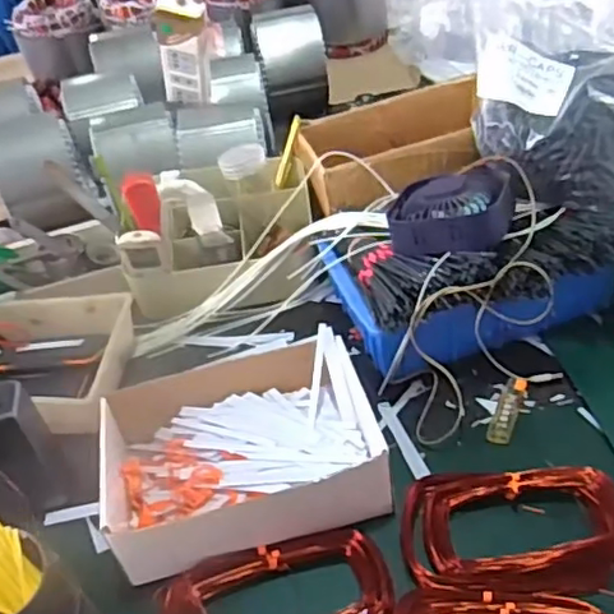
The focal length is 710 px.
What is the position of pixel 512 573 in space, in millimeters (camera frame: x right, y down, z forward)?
(168, 218, 558)

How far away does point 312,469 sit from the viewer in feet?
2.147

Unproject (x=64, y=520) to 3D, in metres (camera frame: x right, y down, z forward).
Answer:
(-0.236, 0.209, 0.696)

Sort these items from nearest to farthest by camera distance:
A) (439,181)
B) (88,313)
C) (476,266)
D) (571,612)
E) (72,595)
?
(571,612) → (72,595) → (476,266) → (439,181) → (88,313)

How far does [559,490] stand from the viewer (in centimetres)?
61.1

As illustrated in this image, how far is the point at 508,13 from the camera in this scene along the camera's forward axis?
0.781 meters

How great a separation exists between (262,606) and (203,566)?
0.060m

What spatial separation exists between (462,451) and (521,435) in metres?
0.061

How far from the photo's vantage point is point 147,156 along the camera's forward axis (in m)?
0.984

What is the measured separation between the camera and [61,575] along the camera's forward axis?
61.3 cm

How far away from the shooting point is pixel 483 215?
0.700 m

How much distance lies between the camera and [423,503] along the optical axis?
60.9 centimetres

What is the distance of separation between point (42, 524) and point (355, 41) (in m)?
1.118

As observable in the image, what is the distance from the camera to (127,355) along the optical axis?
0.853 m

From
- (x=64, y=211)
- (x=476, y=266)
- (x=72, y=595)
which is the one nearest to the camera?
(x=72, y=595)

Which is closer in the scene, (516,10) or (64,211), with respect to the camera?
(516,10)

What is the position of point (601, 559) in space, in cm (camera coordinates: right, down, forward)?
(24.1, 20.7, 55.5)

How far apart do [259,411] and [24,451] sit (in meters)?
0.220

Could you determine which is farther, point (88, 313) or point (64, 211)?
point (64, 211)

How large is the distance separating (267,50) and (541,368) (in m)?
0.770

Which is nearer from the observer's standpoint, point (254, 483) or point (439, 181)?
point (254, 483)

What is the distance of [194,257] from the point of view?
906mm

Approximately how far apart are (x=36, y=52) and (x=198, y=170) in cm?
66.0
